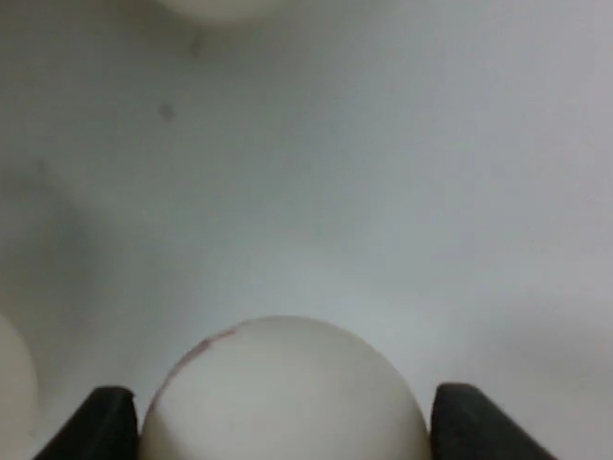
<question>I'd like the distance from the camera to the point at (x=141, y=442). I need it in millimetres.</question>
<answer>113 mm</answer>
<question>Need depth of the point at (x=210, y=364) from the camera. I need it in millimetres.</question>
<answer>110 mm</answer>
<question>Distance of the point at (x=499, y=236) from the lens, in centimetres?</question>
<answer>17.6 cm</answer>
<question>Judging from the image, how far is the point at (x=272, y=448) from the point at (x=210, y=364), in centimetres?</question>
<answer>1.5 cm</answer>
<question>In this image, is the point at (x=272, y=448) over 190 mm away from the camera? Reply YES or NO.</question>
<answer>NO</answer>
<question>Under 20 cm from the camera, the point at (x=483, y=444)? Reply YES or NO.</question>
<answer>YES</answer>
